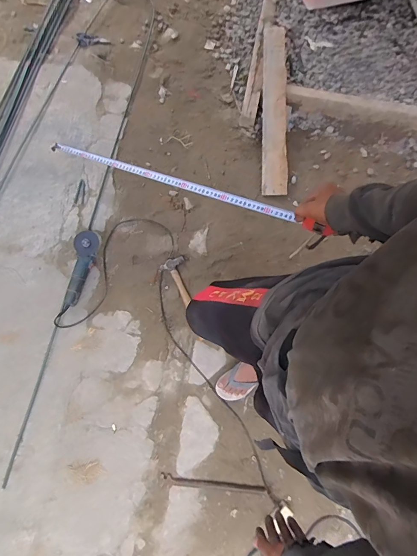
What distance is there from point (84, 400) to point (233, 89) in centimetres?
152.7

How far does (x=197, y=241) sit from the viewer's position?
1.448m

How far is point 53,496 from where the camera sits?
4.157ft

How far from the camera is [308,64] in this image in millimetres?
1530

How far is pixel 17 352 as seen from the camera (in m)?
1.365

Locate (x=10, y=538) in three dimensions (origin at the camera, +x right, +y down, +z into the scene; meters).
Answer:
(-0.721, 0.951, 1.238)

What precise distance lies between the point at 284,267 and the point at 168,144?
29.74 inches

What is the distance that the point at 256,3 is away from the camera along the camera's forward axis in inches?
66.10

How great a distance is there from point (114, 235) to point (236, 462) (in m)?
1.031

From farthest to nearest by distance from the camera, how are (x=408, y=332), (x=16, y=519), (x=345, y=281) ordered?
(x=16, y=519)
(x=345, y=281)
(x=408, y=332)

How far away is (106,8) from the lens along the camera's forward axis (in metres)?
1.693

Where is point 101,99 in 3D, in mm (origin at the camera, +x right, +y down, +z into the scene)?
(-499, -829, 1573)

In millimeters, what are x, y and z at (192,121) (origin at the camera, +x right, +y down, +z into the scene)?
(-76, -727, 1571)

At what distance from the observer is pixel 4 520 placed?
1248 millimetres

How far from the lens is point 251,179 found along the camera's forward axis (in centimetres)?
153.3

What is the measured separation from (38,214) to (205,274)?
76.1 centimetres

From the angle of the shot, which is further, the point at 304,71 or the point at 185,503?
the point at 304,71

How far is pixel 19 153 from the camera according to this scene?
4.895 ft

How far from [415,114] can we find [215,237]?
3.399 feet

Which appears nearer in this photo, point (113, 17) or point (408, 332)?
point (408, 332)

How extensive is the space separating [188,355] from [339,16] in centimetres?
173.6

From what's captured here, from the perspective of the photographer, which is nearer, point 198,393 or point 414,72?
point 198,393

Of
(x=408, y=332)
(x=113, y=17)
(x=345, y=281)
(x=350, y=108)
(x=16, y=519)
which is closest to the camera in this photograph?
(x=408, y=332)
